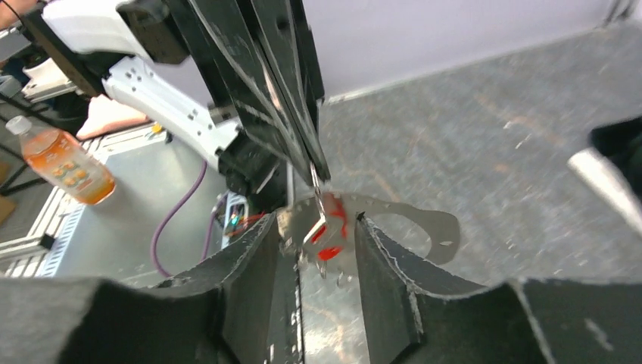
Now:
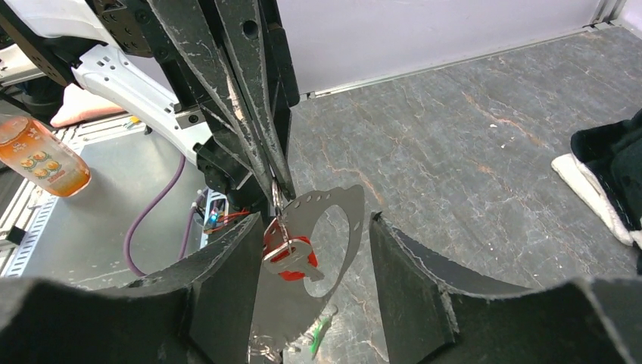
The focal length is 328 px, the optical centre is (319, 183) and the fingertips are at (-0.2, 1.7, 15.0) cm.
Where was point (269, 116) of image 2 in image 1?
[304, 104]
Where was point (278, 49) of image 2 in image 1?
[305, 47]
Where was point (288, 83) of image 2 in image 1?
[314, 80]
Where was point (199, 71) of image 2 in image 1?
[237, 64]
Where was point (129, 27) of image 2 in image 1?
[160, 36]
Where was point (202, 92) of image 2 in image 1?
[236, 88]
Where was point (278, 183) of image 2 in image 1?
[316, 166]
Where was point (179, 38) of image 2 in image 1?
[218, 33]
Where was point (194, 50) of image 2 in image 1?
[232, 45]
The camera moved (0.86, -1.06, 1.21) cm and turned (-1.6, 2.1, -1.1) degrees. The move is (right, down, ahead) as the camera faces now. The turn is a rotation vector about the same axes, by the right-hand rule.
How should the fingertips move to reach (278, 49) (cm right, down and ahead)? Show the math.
Match in image 1: (305, 47)
Lens distortion: small
Corrected for the turn = (305, 47) rotated by (1.6, -2.1, 1.1) degrees = (295, 35)
Shift in x = 295 − 278 = 17 px
Pixels from centre = 295 − 319 = -24 px
Depth = (focal length × move right − pixels from centre × move ahead) ÷ shift = (328 × 0.86 − (-24) × 1.21) ÷ 17 = (282.08 − (-29.04)) ÷ 17 = 311.12 ÷ 17 = 18.3 cm
Right of the camera = (x − centre x) × depth ÷ focal length = (278 − 319) × 18.3 ÷ 328 = -2.3 cm
Down from the camera = (y − centre y) × depth ÷ focal length = (49 − 183) × 18.3 ÷ 328 = -7.5 cm
Offset = (right, down, depth) − fingertips = (-2.3, -7.5, 18.3) − (-0.2, 1.7, 15.0) = (-2.1, -9.2, 3.3) cm
Is that point where the fingertips would close? no
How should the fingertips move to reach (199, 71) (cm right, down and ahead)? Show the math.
Match in image 1: (237, 64)
Lens distortion: small
Corrected for the turn = (237, 64) rotated by (1.6, -2.1, 1.1) degrees = (226, 51)
Shift in x = 226 − 199 = 27 px
Pixels from centre = 226 − 319 = -93 px
Depth = (focal length × move right − pixels from centre × move ahead) ÷ shift = (328 × 0.86 − (-93) × 1.21) ÷ 27 = (282.08 − (-112.53)) ÷ 27 = 394.61 ÷ 27 = 14.6 cm
Right of the camera = (x − centre x) × depth ÷ focal length = (199 − 319) × 14.6 ÷ 328 = -5.3 cm
Down from the camera = (y − centre y) × depth ÷ focal length = (71 − 183) × 14.6 ÷ 328 = -5.0 cm
Offset = (right, down, depth) − fingertips = (-5.3, -5.0, 14.6) − (-0.2, 1.7, 15.0) = (-5.1, -6.7, -0.4) cm
Is that point where the fingertips would close? no
